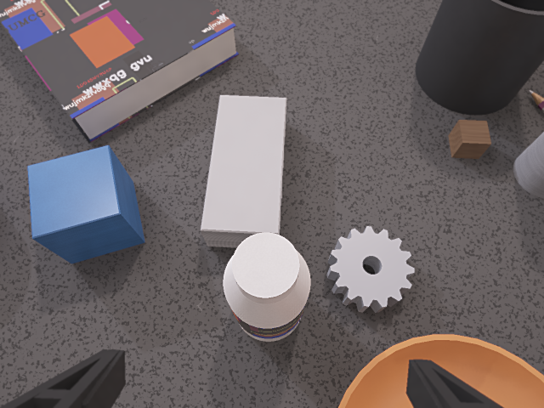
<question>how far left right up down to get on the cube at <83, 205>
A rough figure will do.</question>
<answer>4 inches to the left; 1 inch up</answer>
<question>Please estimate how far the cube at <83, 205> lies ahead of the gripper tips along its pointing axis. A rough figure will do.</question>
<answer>6 inches</answer>
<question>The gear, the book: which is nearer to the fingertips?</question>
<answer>the gear</answer>
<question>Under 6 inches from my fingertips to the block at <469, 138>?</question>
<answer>no</answer>
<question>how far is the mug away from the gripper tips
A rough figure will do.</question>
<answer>11 inches</answer>
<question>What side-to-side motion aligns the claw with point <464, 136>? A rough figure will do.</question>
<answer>6 inches to the right</answer>
